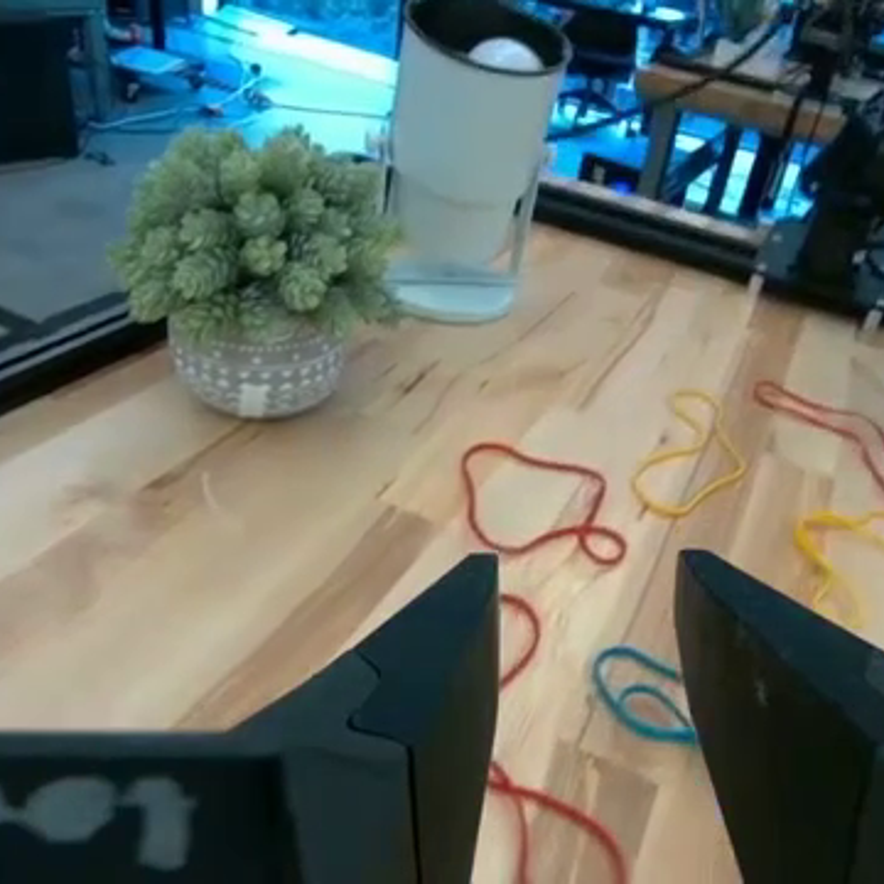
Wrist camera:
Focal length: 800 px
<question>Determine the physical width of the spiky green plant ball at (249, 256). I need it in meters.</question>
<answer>0.090 m</answer>
